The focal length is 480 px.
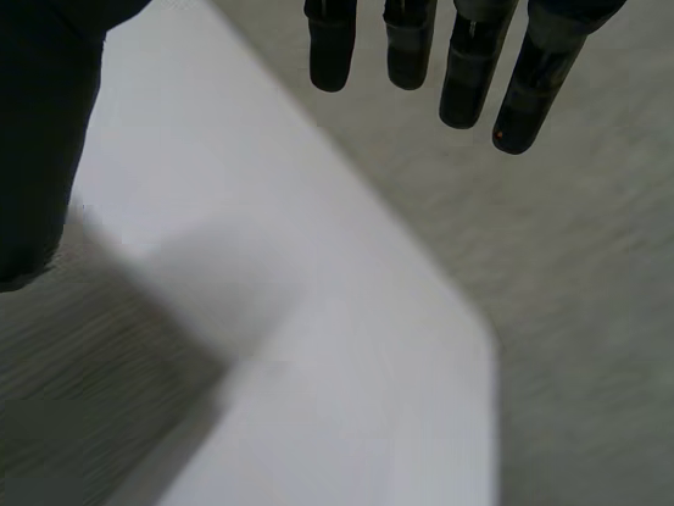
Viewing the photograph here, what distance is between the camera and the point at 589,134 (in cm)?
56.7

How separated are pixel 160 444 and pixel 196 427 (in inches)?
0.90

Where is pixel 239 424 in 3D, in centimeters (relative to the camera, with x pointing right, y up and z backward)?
(-5.4, -9.6, -26.4)

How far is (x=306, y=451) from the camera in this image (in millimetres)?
287

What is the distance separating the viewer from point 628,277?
61.5cm

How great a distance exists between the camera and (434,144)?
2.042 ft

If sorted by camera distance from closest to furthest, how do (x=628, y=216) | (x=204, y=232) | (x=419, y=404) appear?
(x=204, y=232) → (x=419, y=404) → (x=628, y=216)

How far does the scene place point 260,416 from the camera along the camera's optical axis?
0.278m

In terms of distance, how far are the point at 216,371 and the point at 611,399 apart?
0.628 m

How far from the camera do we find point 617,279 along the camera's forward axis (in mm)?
620

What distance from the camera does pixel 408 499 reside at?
0.328 metres

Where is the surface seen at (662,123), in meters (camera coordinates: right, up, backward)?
(0.356, 0.142, -0.543)

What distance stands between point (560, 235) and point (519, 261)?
2.31 inches

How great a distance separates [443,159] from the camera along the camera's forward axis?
626 mm

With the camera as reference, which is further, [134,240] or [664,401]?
[664,401]

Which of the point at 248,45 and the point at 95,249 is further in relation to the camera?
the point at 248,45

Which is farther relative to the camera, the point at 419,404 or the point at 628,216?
the point at 628,216

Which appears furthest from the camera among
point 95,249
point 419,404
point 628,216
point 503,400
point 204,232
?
point 503,400

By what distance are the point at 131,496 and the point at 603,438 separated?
72.0cm

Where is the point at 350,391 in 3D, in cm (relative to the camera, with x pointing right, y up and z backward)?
(0.9, -10.1, -34.9)

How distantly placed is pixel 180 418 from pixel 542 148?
20.47 inches

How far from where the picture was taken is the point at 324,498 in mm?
276

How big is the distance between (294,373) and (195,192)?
0.151 meters
